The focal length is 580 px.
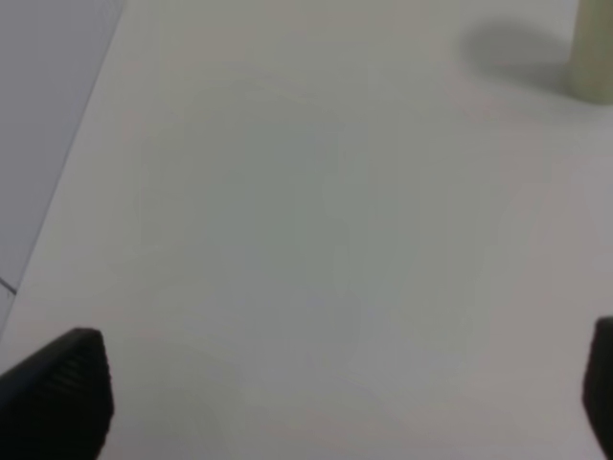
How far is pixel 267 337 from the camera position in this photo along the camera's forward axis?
34.5 cm

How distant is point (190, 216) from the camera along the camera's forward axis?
0.408m

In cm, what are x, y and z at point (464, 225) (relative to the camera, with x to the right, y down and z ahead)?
(9.8, -0.5, 37.4)

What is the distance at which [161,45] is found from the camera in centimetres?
52.5

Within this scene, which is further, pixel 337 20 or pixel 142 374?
pixel 337 20

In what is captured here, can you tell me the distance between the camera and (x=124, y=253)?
396 millimetres

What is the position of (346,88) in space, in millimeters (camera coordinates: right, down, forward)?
(27, -114, 459)

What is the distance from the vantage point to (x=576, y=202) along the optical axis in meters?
0.372

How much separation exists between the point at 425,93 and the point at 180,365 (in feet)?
0.874

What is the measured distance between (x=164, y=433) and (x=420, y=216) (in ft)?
0.669

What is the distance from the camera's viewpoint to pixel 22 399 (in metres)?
0.094

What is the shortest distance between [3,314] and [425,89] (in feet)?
1.102

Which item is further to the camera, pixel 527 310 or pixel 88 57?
pixel 88 57

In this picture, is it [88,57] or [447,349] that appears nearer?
[447,349]

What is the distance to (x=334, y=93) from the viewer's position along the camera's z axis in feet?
1.504

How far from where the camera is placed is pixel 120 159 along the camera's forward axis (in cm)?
45.0

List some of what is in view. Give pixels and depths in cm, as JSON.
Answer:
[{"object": "pale yellow-green cup", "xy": [594, 53], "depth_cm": 37.8}]

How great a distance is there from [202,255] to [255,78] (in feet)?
0.569
